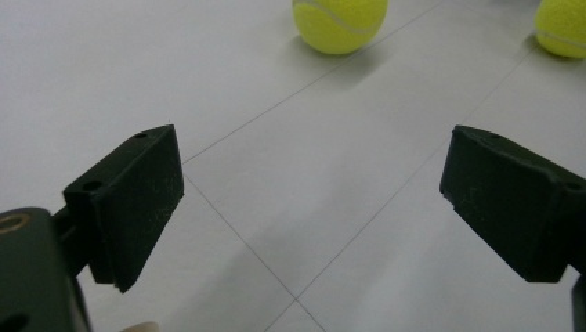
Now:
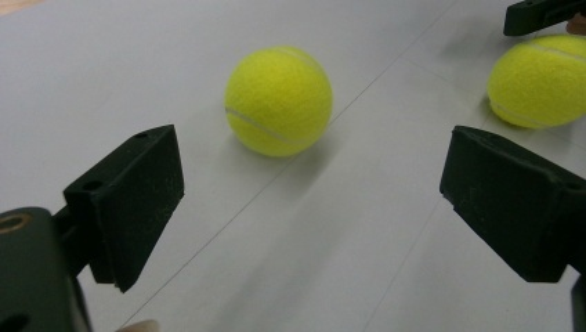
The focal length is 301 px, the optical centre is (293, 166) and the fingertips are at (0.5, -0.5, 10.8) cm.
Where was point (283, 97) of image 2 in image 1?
out of view
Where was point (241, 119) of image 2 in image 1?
[308, 4]
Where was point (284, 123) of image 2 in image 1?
[346, 6]
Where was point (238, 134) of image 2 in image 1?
[302, 32]
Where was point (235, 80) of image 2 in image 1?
out of view
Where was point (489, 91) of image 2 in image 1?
[537, 21]
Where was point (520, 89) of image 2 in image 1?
[570, 9]
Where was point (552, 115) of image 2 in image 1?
out of view
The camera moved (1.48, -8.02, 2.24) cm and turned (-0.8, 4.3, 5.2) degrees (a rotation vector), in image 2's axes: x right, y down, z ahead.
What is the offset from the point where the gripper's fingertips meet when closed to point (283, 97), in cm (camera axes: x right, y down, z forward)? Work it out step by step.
Match in image 1: out of view, so can't triangulate
Estimated depth ≈ 15.8 cm
Right of the camera = (x - centre x) * depth / focal length = (283 - 293) * 15.8 / 301 = -0.5 cm
Down from the camera = (y - centre y) * depth / focal length = (97 - 166) * 15.8 / 301 = -3.6 cm
Offset = (right, down, depth) - fingertips = (-0.5, -3.6, 15.8) - (0.5, -0.5, 10.8) = (-1.0, -3.1, 5.0) cm
Between the fingers? no
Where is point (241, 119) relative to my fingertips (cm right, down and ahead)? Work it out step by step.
Match in image 1: (308, 4)
Lens distortion: small
With the camera's turn undone = (308, 4) rotated by (0.8, -4.3, -5.2) degrees = (270, -1)
Parallax in y = -1 - 119 = -120 px
Pixels from centre = -1 - 166 = -167 px
Depth = (focal length * move down - pixels from centre * move ahead) / parallax = (301 * (-8.02) - (-167) * 2.24) / (-120) = (-2414.02 - (-374.08)) / (-120) = -2039.94 / (-120) = 17.0 cm
Right of the camera = (x - centre x) * depth / focal length = (241 - 293) * 17.0 / 301 = -2.9 cm
Down from the camera = (y - centre y) * depth / focal length = (119 - 166) * 17.0 / 301 = -2.7 cm
Offset = (right, down, depth) - fingertips = (-2.9, -2.7, 17.0) - (0.5, -0.5, 10.8) = (-3.4, -2.2, 6.2) cm
Between the fingers? no
